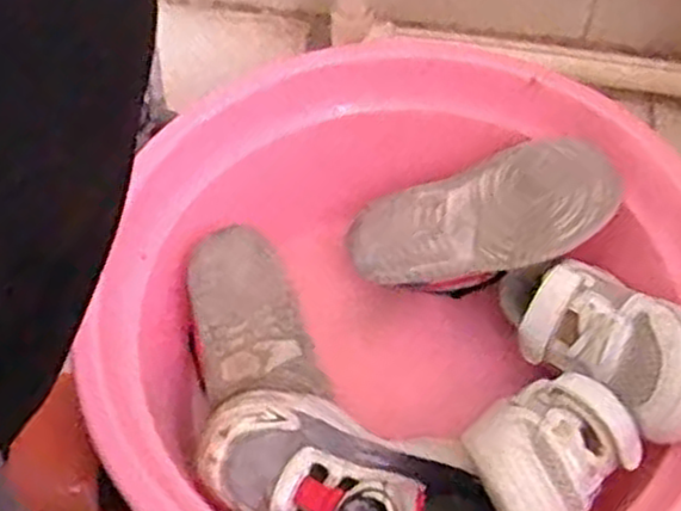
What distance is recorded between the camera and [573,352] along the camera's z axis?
1.695 feet

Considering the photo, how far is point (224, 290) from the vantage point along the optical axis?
54.9cm

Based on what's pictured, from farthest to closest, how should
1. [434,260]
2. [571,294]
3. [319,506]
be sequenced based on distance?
1. [434,260]
2. [571,294]
3. [319,506]

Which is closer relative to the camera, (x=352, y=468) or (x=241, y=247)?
(x=352, y=468)

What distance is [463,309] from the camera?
2.099 feet

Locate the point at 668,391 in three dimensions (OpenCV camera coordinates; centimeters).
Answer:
(17.3, 7.1, 46.8)

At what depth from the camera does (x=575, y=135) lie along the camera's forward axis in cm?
57.3

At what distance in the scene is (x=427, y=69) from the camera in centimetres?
59.1

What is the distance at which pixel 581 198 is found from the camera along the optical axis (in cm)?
54.9

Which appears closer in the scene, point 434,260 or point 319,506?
point 319,506

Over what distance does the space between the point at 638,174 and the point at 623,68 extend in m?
0.199

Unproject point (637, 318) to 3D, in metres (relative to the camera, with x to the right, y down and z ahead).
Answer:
(0.165, 0.035, 0.495)

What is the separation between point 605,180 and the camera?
1.794 ft

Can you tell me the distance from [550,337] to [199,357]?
0.220 m

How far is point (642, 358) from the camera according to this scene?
1.574 ft

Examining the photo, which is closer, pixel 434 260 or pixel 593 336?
pixel 593 336

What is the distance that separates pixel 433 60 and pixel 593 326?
0.206m

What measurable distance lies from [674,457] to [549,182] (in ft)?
0.596

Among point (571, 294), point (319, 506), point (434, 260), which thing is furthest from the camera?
point (434, 260)

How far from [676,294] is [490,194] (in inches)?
5.15

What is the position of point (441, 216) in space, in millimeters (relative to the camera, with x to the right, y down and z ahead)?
(66, -25, 585)

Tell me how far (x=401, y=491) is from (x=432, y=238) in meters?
0.186

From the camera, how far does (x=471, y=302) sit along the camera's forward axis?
0.639m
